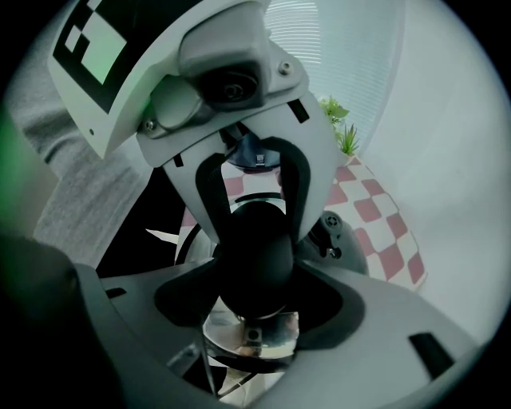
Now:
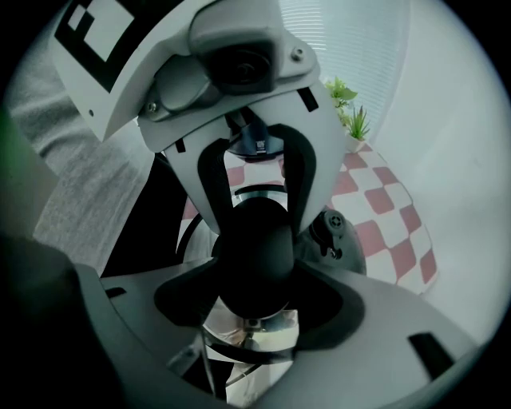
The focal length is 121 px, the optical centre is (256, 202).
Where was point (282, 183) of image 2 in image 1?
[279, 191]
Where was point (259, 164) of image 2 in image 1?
[257, 175]
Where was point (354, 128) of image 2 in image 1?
[345, 144]
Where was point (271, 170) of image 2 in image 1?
[269, 181]
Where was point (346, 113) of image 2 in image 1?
[337, 129]
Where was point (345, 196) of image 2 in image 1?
[336, 207]
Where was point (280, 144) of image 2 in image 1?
[277, 157]
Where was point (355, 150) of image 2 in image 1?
[345, 164]
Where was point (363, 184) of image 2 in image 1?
[352, 196]
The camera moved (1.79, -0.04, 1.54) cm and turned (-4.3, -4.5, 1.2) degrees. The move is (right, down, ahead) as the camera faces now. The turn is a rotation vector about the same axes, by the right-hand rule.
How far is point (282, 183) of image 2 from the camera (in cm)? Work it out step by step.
Match in image 1: (279, 191)
Lens distortion: small
Corrected for the turn = (279, 191) rotated by (4.3, 4.5, -1.2) degrees = (289, 181)
Disparity in x = 289 - 282 = 7 px, too small to triangulate
Depth ~ 25.9 cm
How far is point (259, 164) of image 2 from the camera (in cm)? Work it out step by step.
Match in image 1: (257, 175)
Lens distortion: small
Corrected for the turn = (257, 175) rotated by (4.3, 4.5, -1.2) degrees = (266, 165)
Disparity in x = 266 - 259 = 7 px, too small to triangulate
Depth ~ 29.7 cm
